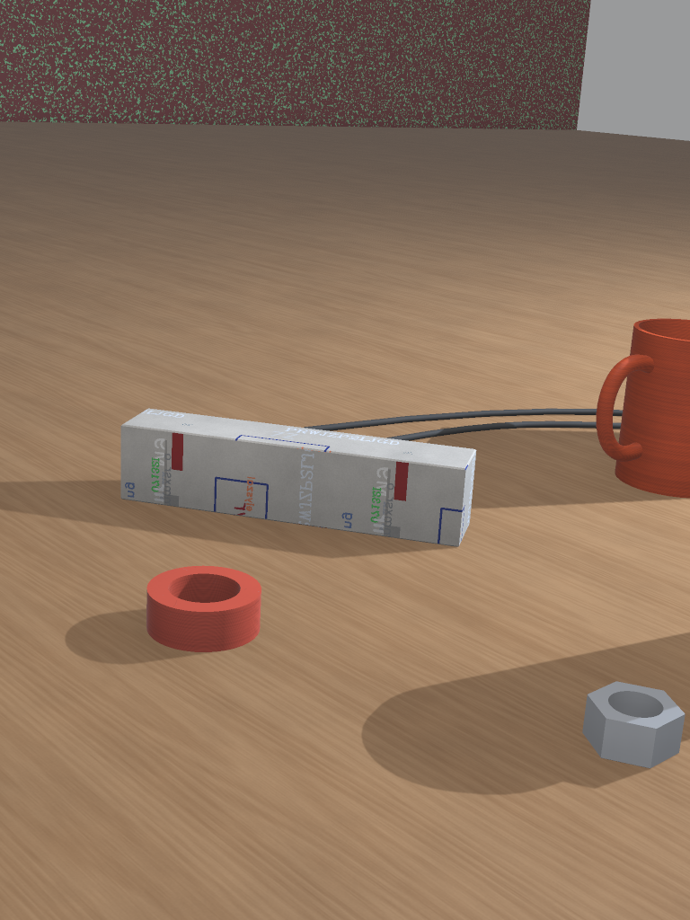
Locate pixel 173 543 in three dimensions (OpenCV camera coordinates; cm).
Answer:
(-9.0, 4.4, 65.3)

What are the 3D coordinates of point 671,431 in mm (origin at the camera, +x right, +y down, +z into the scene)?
(200, -17, 762)

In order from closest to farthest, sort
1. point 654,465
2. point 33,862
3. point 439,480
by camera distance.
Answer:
1. point 33,862
2. point 439,480
3. point 654,465

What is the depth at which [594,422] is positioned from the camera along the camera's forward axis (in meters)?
0.91

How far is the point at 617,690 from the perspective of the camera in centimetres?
48.7

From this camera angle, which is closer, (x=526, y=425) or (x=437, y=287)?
(x=526, y=425)

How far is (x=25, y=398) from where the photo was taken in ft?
2.96

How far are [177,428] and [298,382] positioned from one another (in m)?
0.31

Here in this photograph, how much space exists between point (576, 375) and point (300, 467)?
46.0cm

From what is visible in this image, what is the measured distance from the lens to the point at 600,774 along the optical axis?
1.508ft

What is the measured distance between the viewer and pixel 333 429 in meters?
0.87

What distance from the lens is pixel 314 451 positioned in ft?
2.21

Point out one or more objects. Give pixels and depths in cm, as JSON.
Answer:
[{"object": "box", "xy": [298, 475], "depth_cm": 68.0}, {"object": "nut", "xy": [630, 732], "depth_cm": 46.3}]

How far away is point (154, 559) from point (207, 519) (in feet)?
0.21

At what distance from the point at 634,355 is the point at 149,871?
47.5 cm

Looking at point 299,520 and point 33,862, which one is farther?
point 299,520

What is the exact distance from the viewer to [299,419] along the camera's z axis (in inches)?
35.13

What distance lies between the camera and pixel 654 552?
2.226 feet
